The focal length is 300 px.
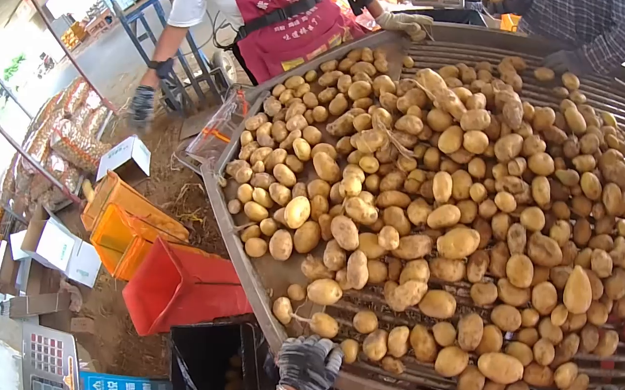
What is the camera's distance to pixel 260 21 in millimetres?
761

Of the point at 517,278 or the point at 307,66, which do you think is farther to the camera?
the point at 307,66

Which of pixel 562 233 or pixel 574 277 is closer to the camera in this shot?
pixel 574 277

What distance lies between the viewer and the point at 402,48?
83.8 centimetres

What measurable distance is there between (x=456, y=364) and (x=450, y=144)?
1.292 feet

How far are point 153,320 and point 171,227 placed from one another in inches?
32.16

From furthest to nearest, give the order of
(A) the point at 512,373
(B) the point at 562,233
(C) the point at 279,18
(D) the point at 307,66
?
(D) the point at 307,66 > (C) the point at 279,18 > (B) the point at 562,233 > (A) the point at 512,373

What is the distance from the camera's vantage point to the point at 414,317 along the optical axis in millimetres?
486

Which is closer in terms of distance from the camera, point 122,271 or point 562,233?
point 562,233

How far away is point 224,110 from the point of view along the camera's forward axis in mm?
1036

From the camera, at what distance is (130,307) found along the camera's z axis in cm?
89.2

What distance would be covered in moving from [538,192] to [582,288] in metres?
0.192

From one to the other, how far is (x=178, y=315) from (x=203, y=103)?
1.938 meters

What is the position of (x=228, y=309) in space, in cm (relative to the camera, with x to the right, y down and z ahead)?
(-30.9, 40.2, 100.2)

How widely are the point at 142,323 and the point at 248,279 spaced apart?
597 mm

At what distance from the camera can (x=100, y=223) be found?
1073mm

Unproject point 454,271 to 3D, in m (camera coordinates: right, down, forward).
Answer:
(0.240, 0.129, 0.461)

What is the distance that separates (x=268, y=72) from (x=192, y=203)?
1163 mm

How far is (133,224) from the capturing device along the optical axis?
1024mm

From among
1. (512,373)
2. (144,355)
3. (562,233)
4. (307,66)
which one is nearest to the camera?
(512,373)

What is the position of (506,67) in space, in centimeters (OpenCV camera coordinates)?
(49.7, -35.1, 62.7)

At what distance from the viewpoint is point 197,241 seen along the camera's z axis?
5.391ft

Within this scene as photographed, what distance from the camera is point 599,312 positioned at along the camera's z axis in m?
0.317
